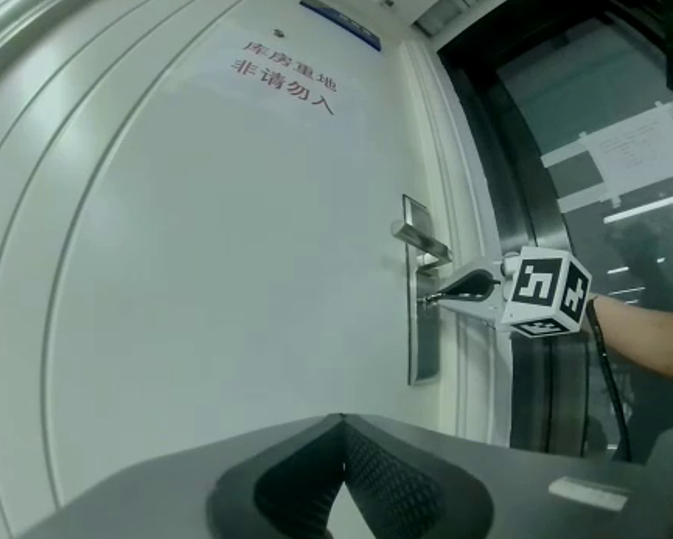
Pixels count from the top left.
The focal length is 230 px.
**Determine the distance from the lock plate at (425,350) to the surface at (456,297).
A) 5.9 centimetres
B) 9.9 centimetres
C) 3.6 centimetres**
B

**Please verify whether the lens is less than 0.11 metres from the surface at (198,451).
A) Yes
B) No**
A

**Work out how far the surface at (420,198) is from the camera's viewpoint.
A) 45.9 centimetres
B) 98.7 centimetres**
A

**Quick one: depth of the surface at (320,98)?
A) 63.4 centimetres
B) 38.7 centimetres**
B

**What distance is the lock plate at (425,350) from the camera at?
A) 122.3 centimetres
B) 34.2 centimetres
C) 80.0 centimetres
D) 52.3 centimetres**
B

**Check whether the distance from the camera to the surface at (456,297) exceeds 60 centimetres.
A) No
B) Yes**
A

